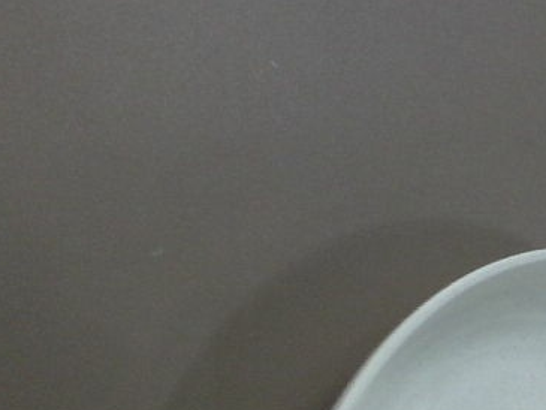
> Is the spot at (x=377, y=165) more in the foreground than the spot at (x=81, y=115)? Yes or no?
No
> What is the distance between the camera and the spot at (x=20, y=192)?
16.6 cm
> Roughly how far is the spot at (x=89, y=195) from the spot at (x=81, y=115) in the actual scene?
2.0 cm
